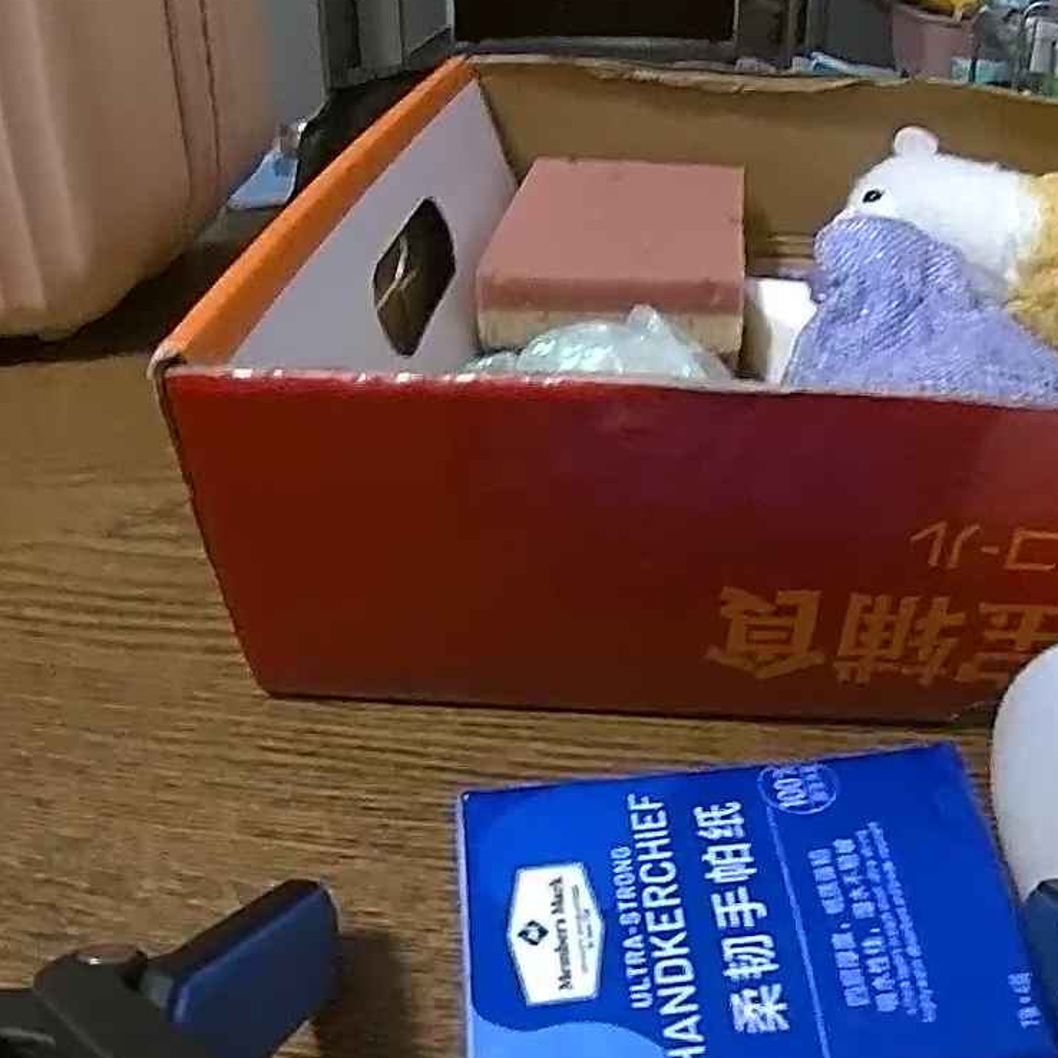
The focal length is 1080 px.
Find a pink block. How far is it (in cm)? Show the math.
Position in the image: (587, 241)
Edge pixels: (486, 249), (744, 265)
Size in the image = sqrt((744 - 486)^2 + (265 - 249)^2) = 258 px
True size: about 7.0 cm
Depth = focal length * true size / size in the image = 1080 * 7.0 / 258 = 29.3 cm
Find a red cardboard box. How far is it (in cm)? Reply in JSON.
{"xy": [761, 552], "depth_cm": 16.5}
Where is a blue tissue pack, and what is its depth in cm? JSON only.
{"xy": [706, 966], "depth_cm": 12.7}
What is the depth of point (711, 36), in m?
4.076
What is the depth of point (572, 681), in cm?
18.8
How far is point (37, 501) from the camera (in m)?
0.244
